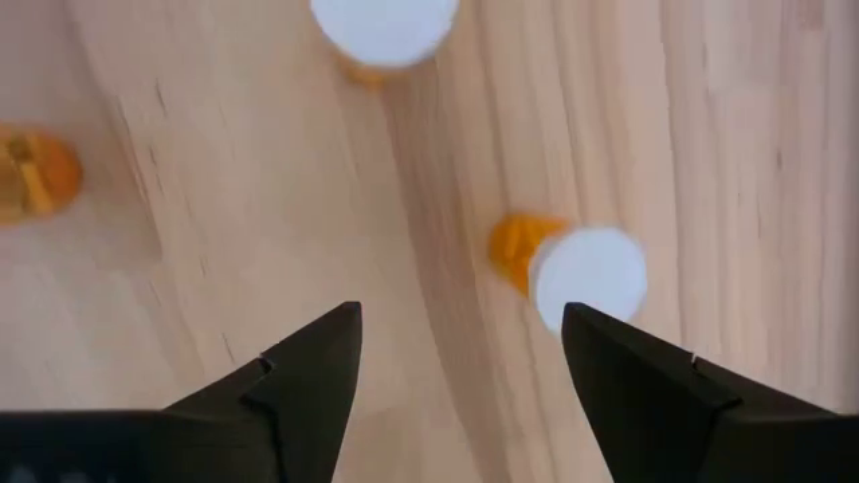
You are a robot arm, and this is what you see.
(1) What move, in inches along the camera axes (x right, y down, z forward), would bring the gripper's fingertips exactly to the bottle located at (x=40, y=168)?
Solution: (-6.1, -1.9, 2.0)
